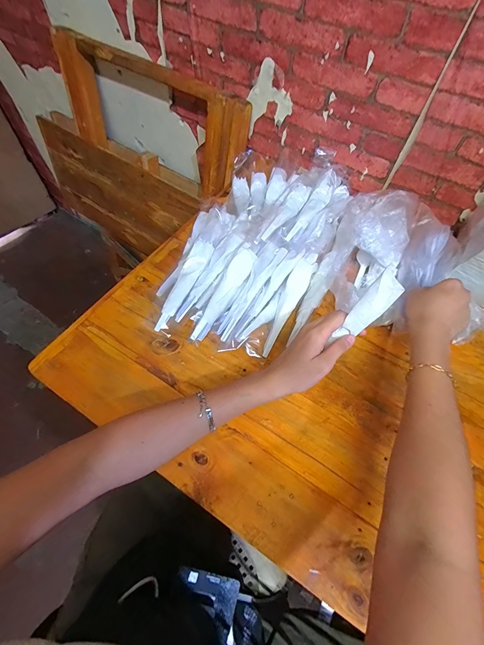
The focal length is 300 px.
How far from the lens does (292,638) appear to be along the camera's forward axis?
0.429 metres

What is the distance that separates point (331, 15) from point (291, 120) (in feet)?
0.501

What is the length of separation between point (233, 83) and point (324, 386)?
0.604 metres

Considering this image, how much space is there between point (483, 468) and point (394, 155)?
1.627ft

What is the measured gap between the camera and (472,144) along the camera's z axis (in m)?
0.449

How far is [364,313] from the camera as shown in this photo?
0.331m

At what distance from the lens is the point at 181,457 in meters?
0.347

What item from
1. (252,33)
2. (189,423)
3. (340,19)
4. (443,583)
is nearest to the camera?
(443,583)

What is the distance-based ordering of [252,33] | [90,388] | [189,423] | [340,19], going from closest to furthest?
[189,423], [90,388], [340,19], [252,33]

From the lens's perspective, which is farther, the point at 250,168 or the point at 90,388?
the point at 250,168

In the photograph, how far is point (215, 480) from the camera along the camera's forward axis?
0.340 metres

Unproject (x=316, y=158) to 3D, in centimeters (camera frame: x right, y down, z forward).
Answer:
(14.5, -31.9, 57.4)

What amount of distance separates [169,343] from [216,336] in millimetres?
68

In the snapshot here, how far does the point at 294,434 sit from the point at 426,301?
9.20 inches

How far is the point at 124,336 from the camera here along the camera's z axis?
16.41 inches

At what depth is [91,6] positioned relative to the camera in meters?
0.641

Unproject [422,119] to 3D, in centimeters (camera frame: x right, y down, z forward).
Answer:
(27.8, -31.3, 45.6)

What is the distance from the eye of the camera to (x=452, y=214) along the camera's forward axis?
53.6 cm

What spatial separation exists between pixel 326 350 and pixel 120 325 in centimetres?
28.5

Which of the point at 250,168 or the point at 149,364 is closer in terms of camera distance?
the point at 149,364

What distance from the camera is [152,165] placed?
2.599ft

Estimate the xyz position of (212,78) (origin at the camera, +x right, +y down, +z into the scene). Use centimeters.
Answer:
(-5.8, -48.2, 58.4)
